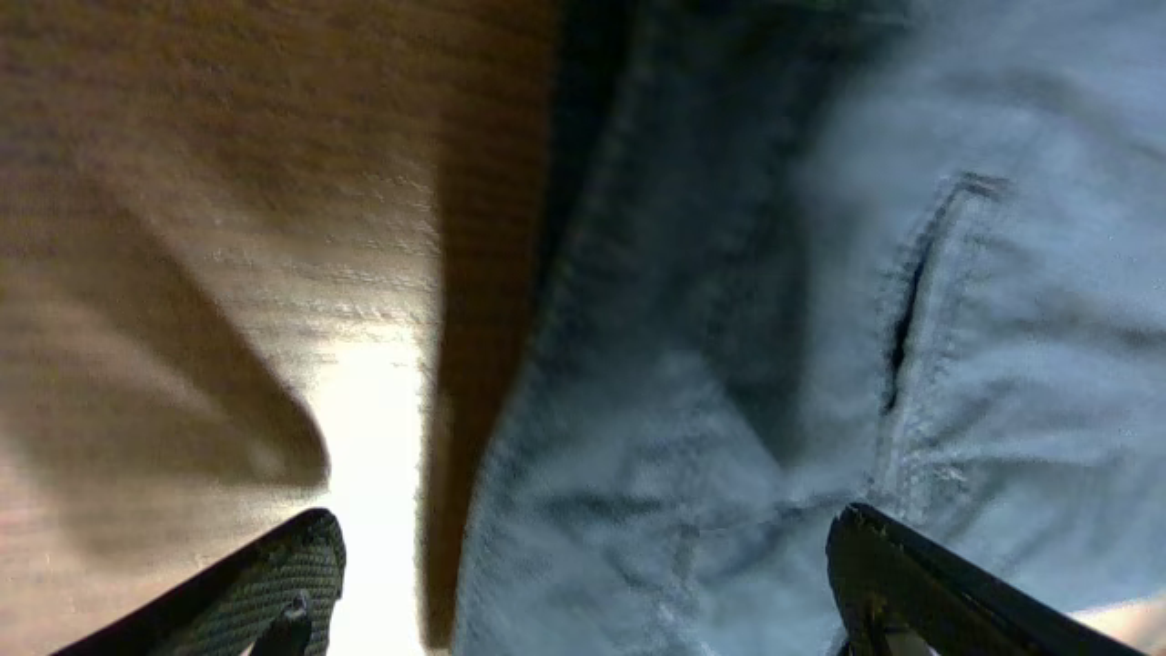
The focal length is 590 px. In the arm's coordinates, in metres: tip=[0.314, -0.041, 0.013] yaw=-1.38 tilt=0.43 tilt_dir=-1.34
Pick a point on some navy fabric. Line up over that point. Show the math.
Navy fabric: at (851, 321)
Going straight down, the gripper lands at: (532, 454)
Gap right in the picture ≈ 0.072 m
Gap up in the picture ≈ 0.018 m
Picture right, in the arm's axes = (cos(yaw), sin(yaw)) = (cos(-1.38), sin(-1.38)) = (0.190, -0.982)
Picture up, in the arm's axes = (-sin(yaw), cos(yaw)) = (0.982, 0.190)
Move = gap right × picture right + gap up × picture up = 0.072 × (0.190, -0.982) + 0.018 × (0.982, 0.190) = (0.031, -0.067) m
New position = tip + move = (0.314, -0.041) + (0.031, -0.067) = (0.345, -0.108) m
Distance to move = √(0.031² + (-0.067)²) = 0.074 m
Already lined up (within 0.02 m)? 0.074 ≥ 0.02, so no
